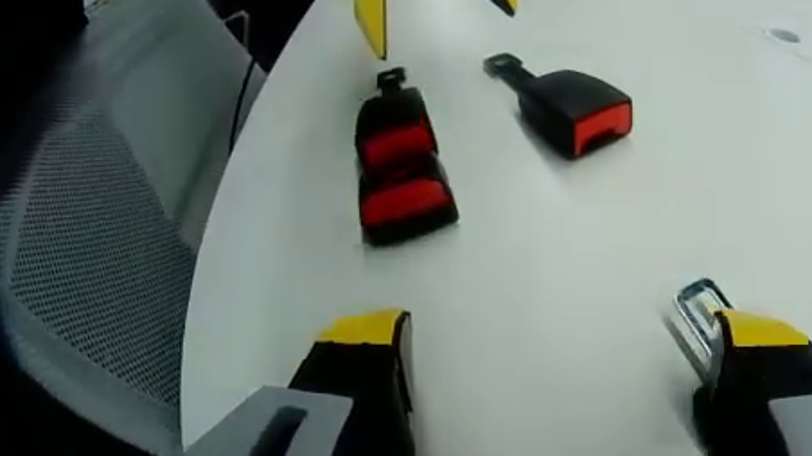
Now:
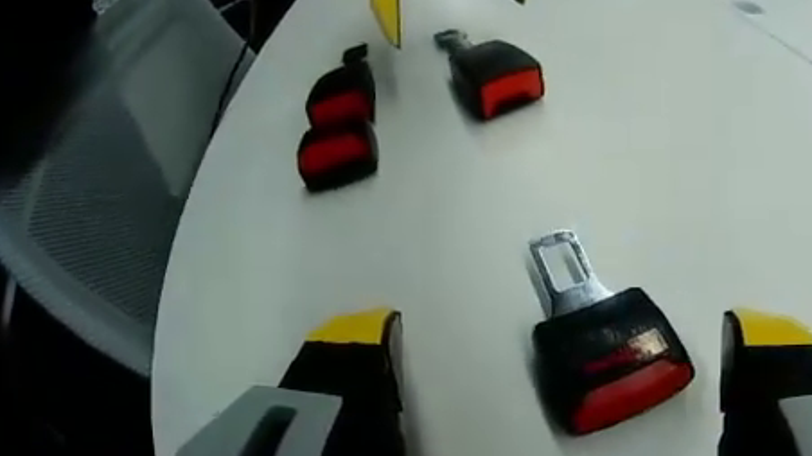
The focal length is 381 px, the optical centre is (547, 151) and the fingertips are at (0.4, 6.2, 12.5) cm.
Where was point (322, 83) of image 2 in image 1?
[367, 108]
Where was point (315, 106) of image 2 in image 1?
[363, 131]
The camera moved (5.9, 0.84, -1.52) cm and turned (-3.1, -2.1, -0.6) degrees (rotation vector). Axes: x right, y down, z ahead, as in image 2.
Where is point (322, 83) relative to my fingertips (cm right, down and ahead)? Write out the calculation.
In image 1: (367, 108)
Lens distortion: too large to triangulate
Estimated depth ≈ 25.5 cm
Right of the camera ≈ -17.4 cm
Down from the camera ≈ -5.3 cm
Offset = (right, down, depth) - fingertips = (-17.4, -5.3, 25.5) - (0.4, 6.2, 12.5) = (-17.8, -11.5, 13.0) cm
Between the fingers? no
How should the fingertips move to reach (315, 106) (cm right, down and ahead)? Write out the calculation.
In image 1: (363, 131)
Lens distortion: too large to triangulate
Estimated depth ≈ 23.4 cm
Right of the camera ≈ -16.5 cm
Down from the camera ≈ -3.2 cm
Offset = (right, down, depth) - fingertips = (-16.5, -3.2, 23.4) - (0.4, 6.2, 12.5) = (-16.9, -9.4, 10.9) cm
Between the fingers? no
